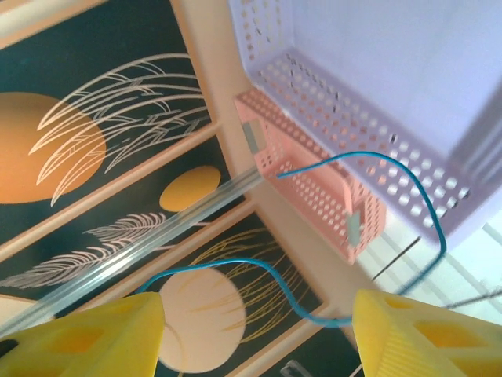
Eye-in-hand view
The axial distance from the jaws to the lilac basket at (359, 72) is 30.7 cm.
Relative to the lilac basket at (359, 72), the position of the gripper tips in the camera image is lower.
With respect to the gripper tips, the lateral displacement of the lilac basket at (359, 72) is 12.1 cm to the right.
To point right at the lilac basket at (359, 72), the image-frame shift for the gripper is up.
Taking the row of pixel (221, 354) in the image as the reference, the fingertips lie above it.
